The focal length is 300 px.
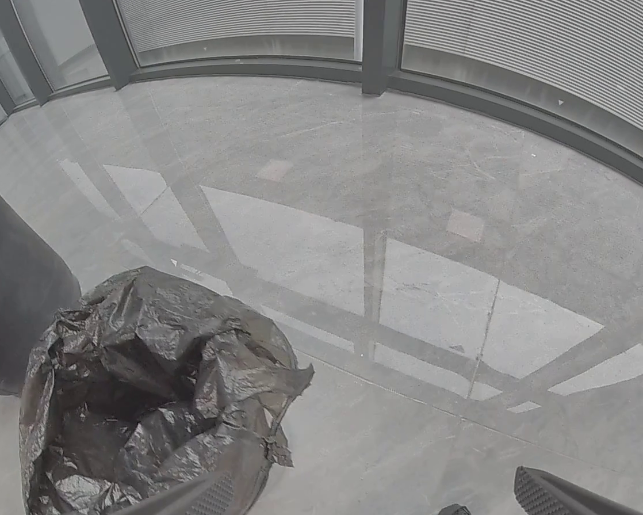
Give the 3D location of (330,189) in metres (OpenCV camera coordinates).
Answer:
(0.018, -0.150, 0.665)

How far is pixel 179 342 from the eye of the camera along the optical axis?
188mm

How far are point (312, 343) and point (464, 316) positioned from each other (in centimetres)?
25.2

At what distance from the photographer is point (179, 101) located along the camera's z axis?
1.13 m

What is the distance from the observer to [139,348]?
0.20 metres

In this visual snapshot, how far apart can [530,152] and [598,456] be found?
0.78m

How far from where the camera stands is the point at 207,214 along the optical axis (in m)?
0.66

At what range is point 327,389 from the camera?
1.314 feet

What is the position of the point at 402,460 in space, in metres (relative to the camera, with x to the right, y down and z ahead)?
(0.103, 0.265, 0.325)

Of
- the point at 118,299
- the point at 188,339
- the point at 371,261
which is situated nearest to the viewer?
the point at 188,339

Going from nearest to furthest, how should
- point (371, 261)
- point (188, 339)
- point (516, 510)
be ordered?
point (188, 339) < point (516, 510) < point (371, 261)

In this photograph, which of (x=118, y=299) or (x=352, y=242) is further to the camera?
(x=352, y=242)

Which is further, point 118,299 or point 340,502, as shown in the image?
point 340,502

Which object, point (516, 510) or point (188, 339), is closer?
point (188, 339)

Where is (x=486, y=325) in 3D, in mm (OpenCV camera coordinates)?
(267, 103, 429)

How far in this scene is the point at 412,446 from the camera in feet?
1.10

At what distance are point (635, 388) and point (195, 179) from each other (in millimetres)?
1054

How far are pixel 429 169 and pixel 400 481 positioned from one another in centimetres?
64.6

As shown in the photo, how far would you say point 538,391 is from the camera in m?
0.35

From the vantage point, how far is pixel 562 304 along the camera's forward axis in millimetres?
435

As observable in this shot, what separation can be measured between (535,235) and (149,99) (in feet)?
5.03

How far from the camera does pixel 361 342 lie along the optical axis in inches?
17.32

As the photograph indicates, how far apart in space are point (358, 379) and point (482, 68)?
1.01 meters
